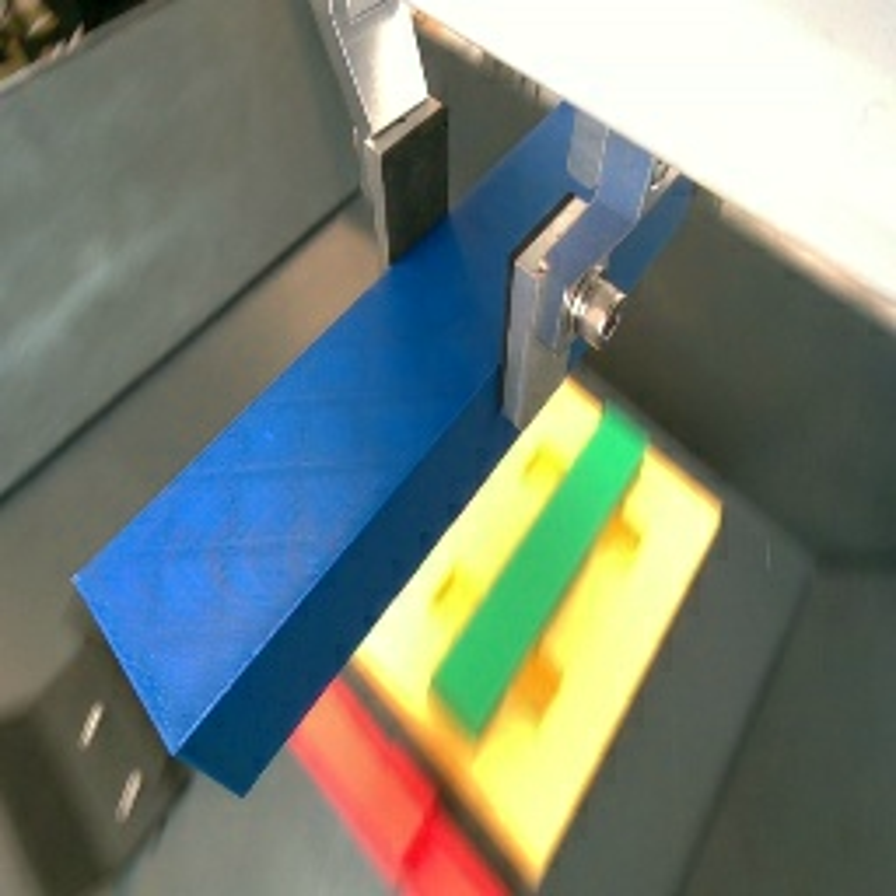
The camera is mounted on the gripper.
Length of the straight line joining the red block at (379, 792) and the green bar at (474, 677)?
0.07 m
